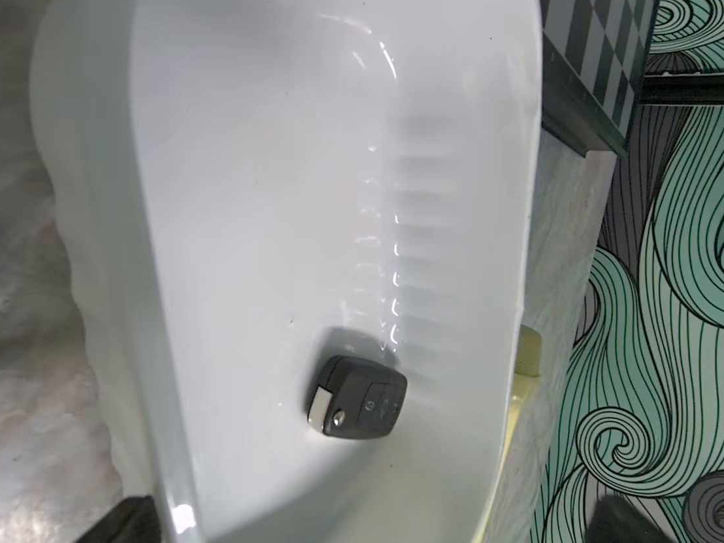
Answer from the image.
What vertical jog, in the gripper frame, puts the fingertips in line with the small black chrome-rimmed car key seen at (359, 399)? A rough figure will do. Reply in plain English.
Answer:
Move the gripper 5 centimeters down.
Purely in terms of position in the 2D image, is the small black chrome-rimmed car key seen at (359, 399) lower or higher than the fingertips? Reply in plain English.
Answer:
The small black chrome-rimmed car key seen at (359, 399) is higher in the 2D image.
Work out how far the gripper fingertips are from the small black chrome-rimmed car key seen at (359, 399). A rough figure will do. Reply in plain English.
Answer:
Around 10 centimeters, I'd say.
